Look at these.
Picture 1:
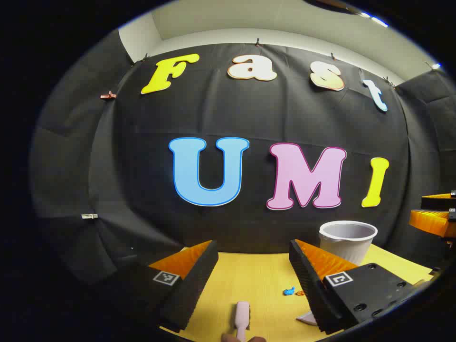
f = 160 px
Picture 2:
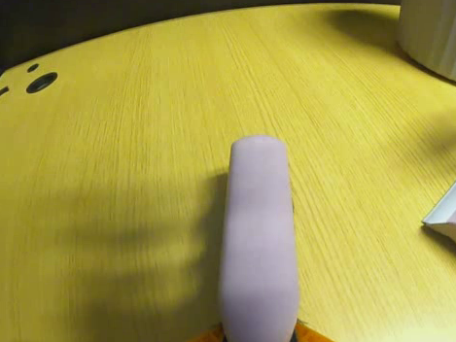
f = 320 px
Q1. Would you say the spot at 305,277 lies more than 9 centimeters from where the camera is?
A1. Yes.

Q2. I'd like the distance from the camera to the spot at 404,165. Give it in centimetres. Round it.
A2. 21 centimeters.

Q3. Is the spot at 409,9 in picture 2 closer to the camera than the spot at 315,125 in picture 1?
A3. Yes.

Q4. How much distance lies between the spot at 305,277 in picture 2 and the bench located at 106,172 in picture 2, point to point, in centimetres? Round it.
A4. 17 centimeters.

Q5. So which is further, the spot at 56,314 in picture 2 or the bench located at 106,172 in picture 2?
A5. The bench located at 106,172 in picture 2.

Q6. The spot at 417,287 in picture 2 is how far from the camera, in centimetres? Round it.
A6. 15 centimeters.

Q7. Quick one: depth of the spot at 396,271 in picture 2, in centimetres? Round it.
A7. 16 centimeters.

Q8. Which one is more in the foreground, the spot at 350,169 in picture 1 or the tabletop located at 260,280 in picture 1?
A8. The tabletop located at 260,280 in picture 1.

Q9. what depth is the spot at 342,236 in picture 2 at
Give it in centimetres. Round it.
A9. 18 centimeters.

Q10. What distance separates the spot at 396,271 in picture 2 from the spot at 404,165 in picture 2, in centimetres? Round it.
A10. 10 centimeters.

